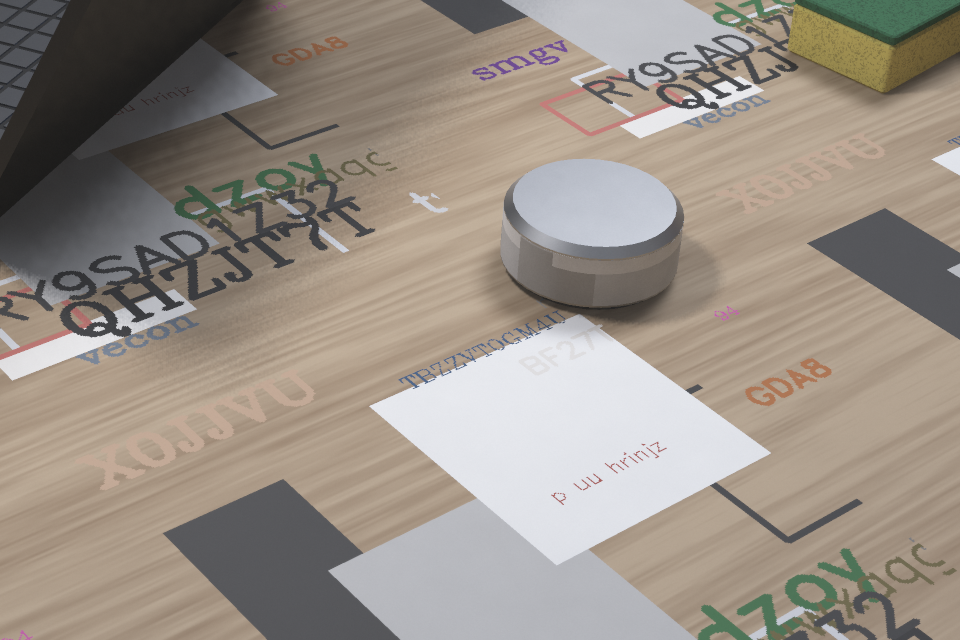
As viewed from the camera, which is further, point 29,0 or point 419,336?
point 29,0

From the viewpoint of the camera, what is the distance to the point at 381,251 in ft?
3.21

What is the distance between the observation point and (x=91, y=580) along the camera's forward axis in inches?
30.87

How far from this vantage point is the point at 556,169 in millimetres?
982

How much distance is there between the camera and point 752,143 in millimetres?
1083

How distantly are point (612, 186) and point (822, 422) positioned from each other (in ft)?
0.53

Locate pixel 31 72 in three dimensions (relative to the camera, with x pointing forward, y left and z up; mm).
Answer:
(1074, 235, 130)

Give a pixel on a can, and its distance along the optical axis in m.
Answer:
[591, 233], 0.938 m

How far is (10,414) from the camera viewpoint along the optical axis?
86.3 centimetres

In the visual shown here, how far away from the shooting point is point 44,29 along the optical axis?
1.11 metres

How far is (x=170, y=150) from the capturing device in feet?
3.42

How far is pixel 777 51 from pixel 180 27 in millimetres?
340

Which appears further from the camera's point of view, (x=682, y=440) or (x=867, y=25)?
(x=867, y=25)

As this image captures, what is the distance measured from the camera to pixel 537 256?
3.082 ft

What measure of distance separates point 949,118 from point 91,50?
47.3cm

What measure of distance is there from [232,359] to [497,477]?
137 millimetres

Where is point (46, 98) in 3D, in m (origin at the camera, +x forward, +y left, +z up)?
(0.906, 0.192, 0.098)

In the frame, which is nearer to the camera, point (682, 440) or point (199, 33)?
point (682, 440)
